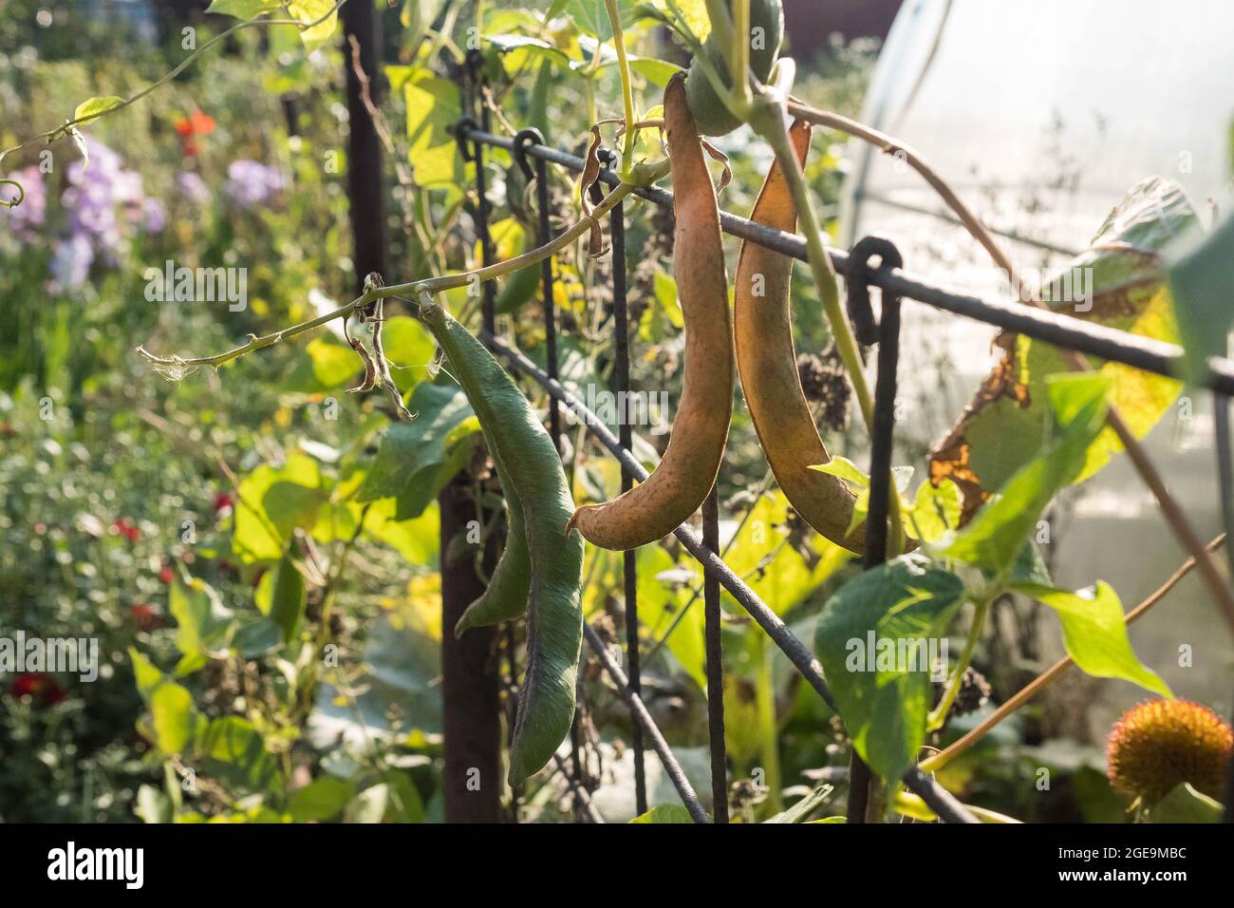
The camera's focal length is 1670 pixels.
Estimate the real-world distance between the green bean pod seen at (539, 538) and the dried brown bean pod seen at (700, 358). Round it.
10 cm

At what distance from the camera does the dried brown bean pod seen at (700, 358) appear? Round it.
52 cm

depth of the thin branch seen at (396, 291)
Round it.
57 cm

